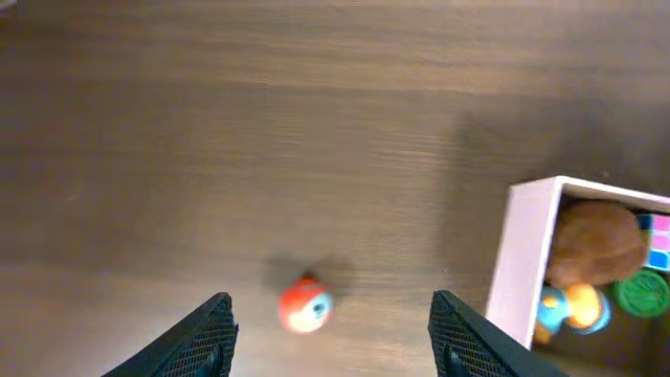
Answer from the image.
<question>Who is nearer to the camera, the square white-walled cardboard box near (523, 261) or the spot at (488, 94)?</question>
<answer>square white-walled cardboard box near (523, 261)</answer>
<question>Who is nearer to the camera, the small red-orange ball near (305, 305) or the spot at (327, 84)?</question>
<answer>small red-orange ball near (305, 305)</answer>
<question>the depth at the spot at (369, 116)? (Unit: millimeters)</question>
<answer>456</answer>
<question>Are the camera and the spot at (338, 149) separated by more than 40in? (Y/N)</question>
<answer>N</answer>
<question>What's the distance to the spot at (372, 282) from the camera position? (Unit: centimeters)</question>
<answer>43.3</answer>
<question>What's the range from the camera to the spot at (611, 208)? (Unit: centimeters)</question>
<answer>35.2</answer>
